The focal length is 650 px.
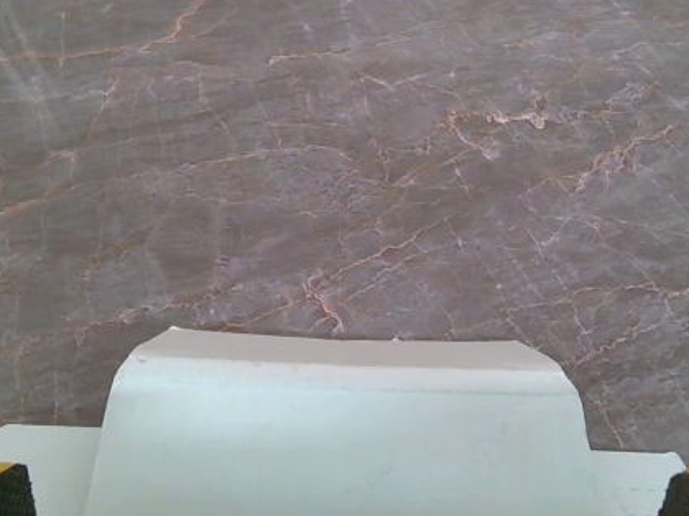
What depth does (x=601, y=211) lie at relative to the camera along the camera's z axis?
212 mm

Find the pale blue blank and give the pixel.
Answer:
(342, 470)

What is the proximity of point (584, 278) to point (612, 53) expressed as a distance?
11.6 centimetres

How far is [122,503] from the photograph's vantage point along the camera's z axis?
0.12 meters

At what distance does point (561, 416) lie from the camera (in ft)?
0.43

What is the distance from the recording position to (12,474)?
89 mm

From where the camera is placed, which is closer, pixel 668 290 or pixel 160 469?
pixel 160 469

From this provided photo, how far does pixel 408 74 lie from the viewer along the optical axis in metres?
0.26

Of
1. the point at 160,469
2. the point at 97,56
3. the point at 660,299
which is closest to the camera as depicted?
the point at 160,469

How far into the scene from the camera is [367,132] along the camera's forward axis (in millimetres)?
240

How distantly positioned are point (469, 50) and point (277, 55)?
0.08 m

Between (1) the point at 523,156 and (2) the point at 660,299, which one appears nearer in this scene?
(2) the point at 660,299

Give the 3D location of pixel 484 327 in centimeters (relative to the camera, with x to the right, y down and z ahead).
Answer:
(4.1, 2.0, 18.8)

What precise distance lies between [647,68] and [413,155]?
0.10 metres

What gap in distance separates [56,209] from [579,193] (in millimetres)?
180

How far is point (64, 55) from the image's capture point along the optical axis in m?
0.28

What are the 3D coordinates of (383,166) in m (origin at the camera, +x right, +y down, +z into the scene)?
(0.014, -0.032, 0.229)

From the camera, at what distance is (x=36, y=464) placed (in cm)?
15.7
